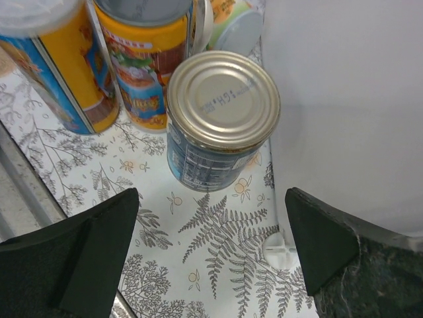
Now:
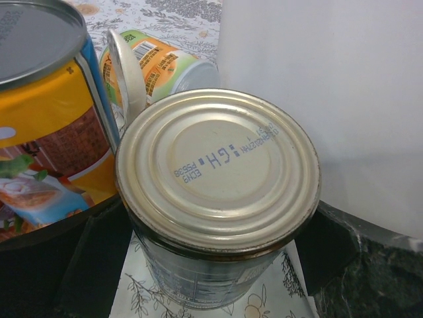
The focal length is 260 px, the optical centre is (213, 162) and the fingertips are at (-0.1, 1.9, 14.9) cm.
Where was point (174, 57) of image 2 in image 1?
[233, 3]
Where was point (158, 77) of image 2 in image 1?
[217, 16]
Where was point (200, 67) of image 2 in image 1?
[249, 15]
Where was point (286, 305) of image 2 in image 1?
[261, 189]
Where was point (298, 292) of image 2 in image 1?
[271, 185]
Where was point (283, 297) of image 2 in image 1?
[261, 185]
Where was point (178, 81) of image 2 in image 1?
[231, 23]
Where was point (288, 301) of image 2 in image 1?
[263, 188]
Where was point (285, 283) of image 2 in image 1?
[265, 178]
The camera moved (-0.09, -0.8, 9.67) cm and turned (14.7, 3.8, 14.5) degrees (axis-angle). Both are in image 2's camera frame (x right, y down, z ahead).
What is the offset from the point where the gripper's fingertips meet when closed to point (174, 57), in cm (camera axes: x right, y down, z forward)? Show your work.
Same point in image 1: (233, 3)
Lens distortion: small, but the shift is too small to rely on once the turn is undone
Estimated depth: about 20.9 cm
Right of the camera = (x - centre x) * depth / focal length = (174 - 213) * 20.9 / 260 = -3.1 cm
Down from the camera = (y - centre y) * depth / focal length = (57 - 162) * 20.9 / 260 = -8.4 cm
Offset = (right, down, depth) - fingertips = (-3.1, -8.4, 20.9) - (-0.1, 1.9, 14.9) = (-3.0, -10.3, 6.0) cm
Between the fingers? no
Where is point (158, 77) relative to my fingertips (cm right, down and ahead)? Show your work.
Same point in image 1: (217, 16)
Lens distortion: small
Corrected for the turn = (217, 16) rotated by (-14.7, -3.8, -14.5) degrees = (175, 98)
Disparity in y = 98 - 77 = 21 px
Pixels from centre = 98 - 162 = -64 px
Depth = (focal length * move down - pixels from centre * move ahead) / disparity = (260 * (-0.8) - (-64) * 9.67) / 21 = (-208 - (-618.88)) / 21 = 410.88 / 21 = 19.6 cm
Right of the camera = (x - centre x) * depth / focal length = (158 - 213) * 19.6 / 260 = -4.1 cm
Down from the camera = (y - centre y) * depth / focal length = (77 - 162) * 19.6 / 260 = -6.4 cm
Offset = (right, down, depth) - fingertips = (-4.1, -6.4, 19.6) - (-0.1, 1.9, 14.9) = (-4.0, -8.3, 4.7) cm
Between the fingers? no
